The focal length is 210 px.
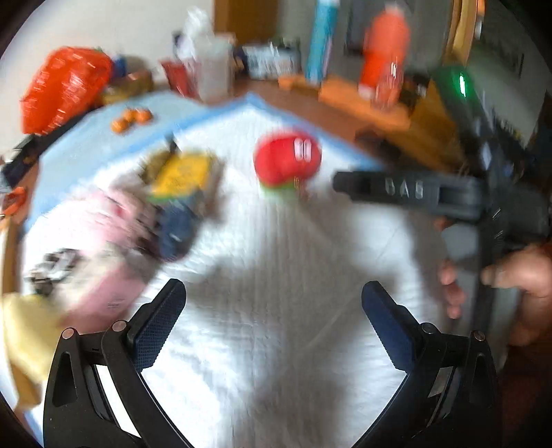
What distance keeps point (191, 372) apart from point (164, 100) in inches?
21.41

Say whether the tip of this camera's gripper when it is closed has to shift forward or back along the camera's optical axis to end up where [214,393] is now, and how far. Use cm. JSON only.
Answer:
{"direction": "back", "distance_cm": 2.7}

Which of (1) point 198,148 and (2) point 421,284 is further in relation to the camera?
(1) point 198,148

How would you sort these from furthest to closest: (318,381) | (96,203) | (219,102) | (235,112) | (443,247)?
(219,102)
(235,112)
(443,247)
(96,203)
(318,381)

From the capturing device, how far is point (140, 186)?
0.19 m

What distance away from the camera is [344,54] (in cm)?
123.4

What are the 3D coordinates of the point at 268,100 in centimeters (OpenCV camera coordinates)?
(-1.0, -27.6, 41.0)

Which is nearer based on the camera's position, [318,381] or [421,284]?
[318,381]

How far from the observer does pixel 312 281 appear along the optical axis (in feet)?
0.54

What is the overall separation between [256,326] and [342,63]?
1.90m

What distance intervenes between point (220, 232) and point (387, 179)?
14.2 centimetres

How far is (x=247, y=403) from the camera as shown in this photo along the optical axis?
102 millimetres

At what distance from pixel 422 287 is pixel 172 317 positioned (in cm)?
20.9

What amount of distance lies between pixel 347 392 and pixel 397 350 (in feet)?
0.27

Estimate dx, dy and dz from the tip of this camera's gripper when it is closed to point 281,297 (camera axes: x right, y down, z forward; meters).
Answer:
(0.006, 0.019, 0.023)

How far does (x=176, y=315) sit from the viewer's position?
3.78 inches

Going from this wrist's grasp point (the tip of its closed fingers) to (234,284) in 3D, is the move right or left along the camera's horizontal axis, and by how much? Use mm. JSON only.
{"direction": "left", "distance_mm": 30}

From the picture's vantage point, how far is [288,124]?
32.7 cm

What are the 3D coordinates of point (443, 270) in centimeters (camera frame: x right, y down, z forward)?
(11.7, 3.1, 10.9)

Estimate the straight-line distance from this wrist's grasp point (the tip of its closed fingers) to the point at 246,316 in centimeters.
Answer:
3.7

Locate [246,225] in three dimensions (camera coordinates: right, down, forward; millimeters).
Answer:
(-24, 0, 193)

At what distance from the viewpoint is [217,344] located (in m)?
0.13

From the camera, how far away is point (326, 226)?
0.20 metres

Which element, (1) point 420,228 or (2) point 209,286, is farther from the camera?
(1) point 420,228

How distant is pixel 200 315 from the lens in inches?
5.42

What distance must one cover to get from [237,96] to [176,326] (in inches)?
18.46

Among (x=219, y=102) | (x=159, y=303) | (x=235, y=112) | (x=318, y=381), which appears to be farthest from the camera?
(x=219, y=102)
